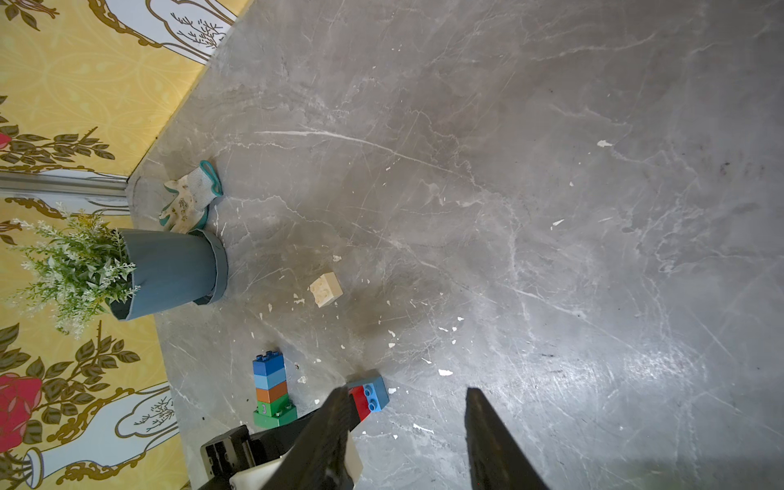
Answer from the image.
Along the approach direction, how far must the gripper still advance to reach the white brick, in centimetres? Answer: 23.7
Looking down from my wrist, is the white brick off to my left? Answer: Yep
